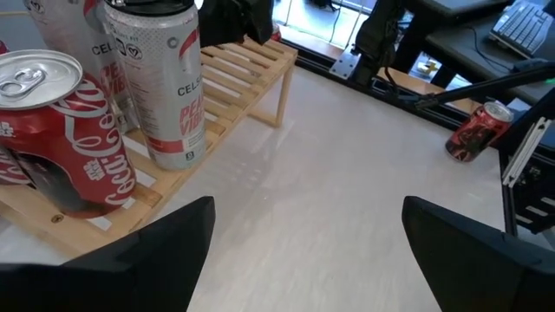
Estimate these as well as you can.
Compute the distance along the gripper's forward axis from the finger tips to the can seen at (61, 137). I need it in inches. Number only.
2.3
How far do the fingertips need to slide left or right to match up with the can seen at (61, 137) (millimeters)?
137 to the left
